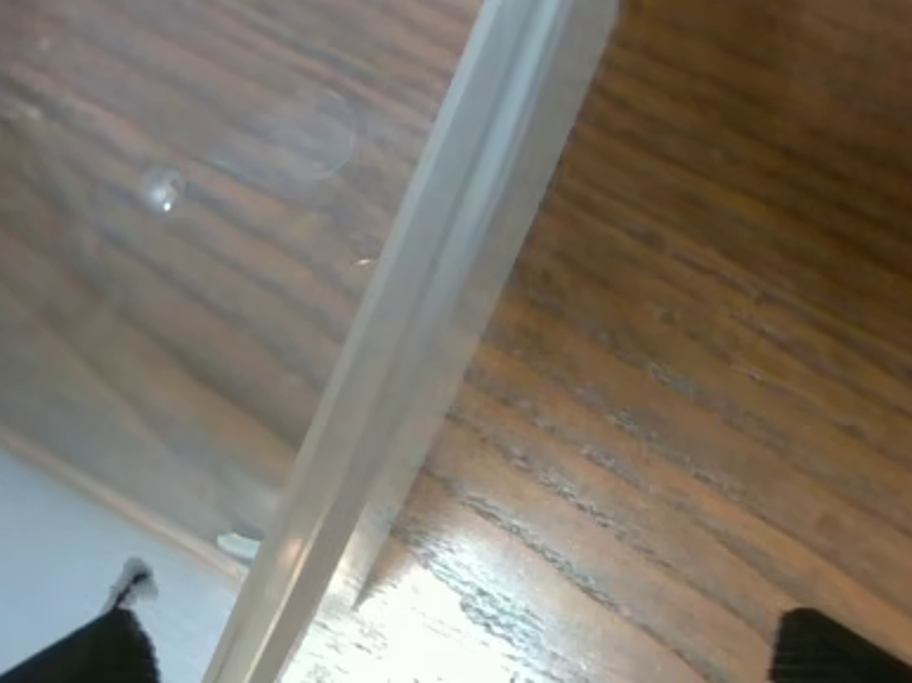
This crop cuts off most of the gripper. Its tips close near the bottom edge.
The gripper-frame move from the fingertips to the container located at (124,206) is 84 millimetres left, 34 millimetres up and 122 millimetres forward.
